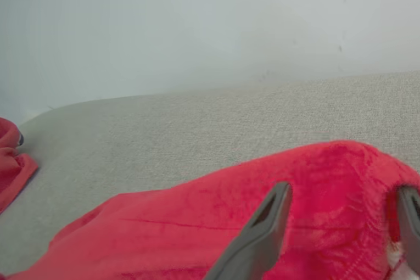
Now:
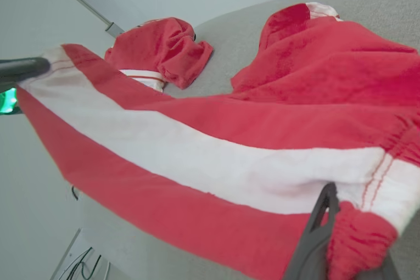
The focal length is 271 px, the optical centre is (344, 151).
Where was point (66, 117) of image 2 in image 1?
out of view
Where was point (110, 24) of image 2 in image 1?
out of view
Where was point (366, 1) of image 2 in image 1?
[248, 131]
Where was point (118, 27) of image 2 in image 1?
out of view
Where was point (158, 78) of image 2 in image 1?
out of view
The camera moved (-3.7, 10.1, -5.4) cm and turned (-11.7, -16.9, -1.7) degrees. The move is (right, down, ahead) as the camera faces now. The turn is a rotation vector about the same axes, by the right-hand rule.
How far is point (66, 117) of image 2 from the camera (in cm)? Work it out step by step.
Same point in image 1: out of view, so can't triangulate
Estimated depth ≈ 17.9 cm
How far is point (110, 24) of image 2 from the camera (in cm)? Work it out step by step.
Same point in image 1: out of view, so can't triangulate
Estimated depth ≈ 95.4 cm
